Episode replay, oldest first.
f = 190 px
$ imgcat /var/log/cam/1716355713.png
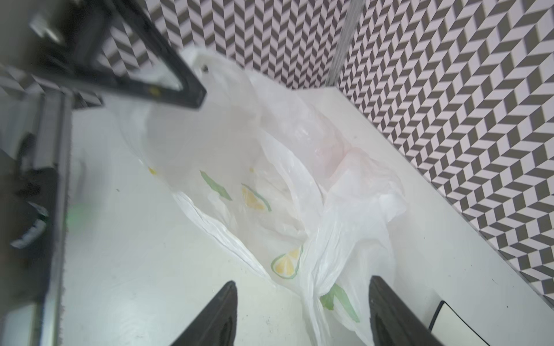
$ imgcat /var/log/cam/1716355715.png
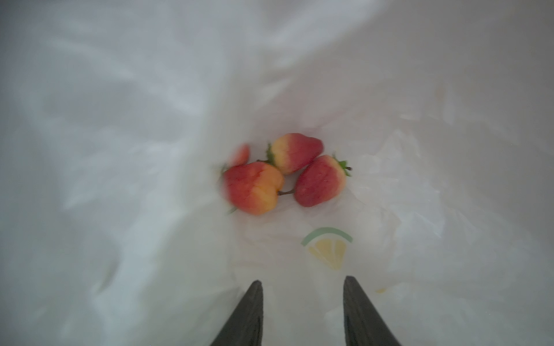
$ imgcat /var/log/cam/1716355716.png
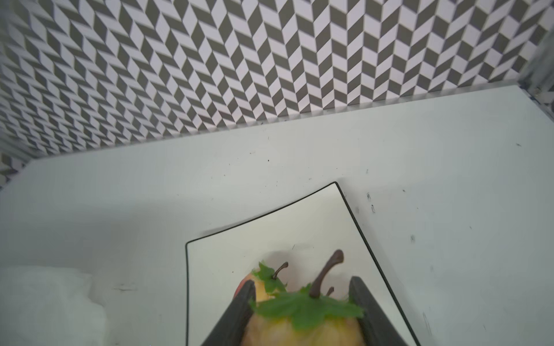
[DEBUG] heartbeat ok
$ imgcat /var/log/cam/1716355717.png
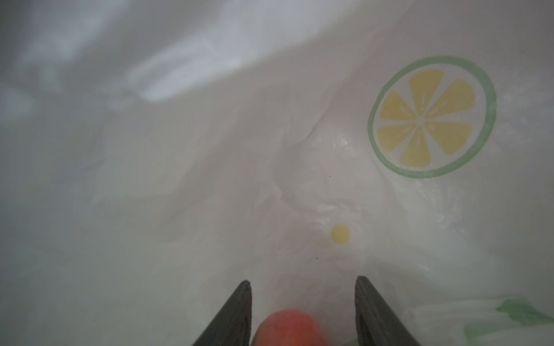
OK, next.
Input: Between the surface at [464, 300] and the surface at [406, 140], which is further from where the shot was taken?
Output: surface at [406, 140]
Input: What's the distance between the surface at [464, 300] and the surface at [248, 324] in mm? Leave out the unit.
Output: 112
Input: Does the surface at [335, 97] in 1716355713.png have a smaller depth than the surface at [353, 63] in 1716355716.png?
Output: no
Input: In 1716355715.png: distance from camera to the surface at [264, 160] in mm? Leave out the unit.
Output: 273
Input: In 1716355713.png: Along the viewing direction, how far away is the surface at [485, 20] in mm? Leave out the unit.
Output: 355
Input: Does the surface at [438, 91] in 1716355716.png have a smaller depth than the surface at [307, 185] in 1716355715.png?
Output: no
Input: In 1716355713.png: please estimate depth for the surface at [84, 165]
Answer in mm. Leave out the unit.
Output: 339
